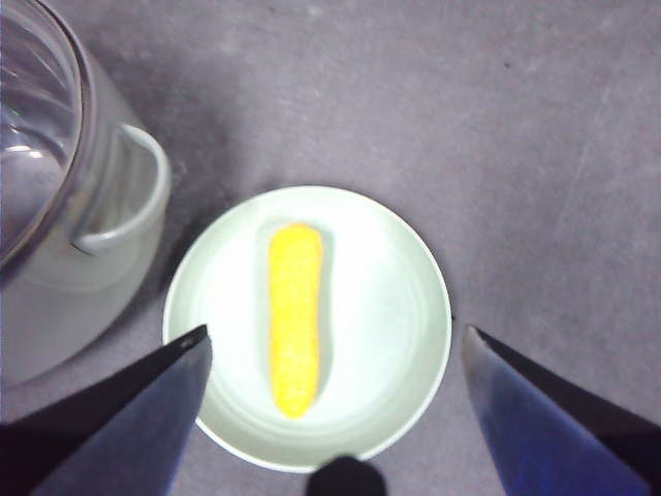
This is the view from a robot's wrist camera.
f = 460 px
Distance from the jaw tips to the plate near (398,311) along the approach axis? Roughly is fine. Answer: 0.19 metres
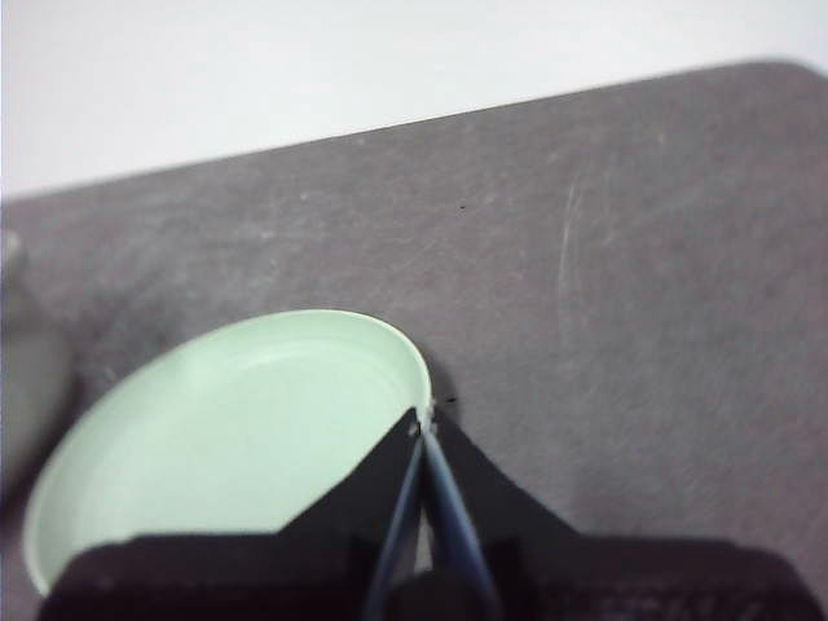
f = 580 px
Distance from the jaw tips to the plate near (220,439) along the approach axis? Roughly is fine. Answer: 0.16 metres
